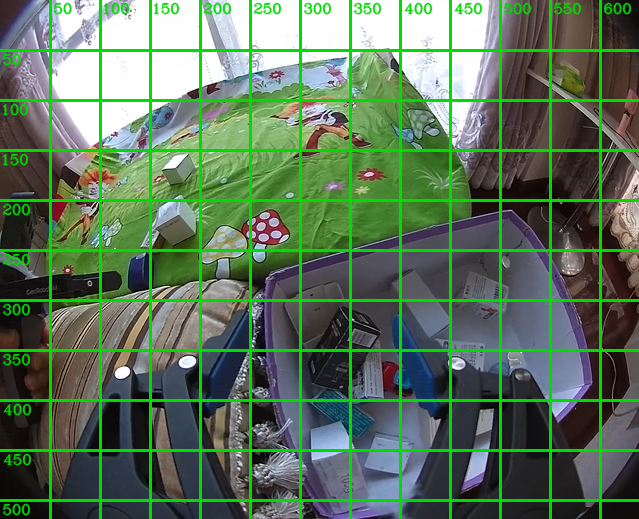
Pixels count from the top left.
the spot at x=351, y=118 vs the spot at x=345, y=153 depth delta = 7.1 centimetres
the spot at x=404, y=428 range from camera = 22.0 centimetres
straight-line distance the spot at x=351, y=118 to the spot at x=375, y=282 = 30.7 centimetres
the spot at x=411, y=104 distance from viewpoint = 32.2 centimetres
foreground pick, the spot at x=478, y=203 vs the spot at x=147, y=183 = the spot at x=147, y=183
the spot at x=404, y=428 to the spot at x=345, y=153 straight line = 37.7 centimetres
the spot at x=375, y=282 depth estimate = 29.3 centimetres
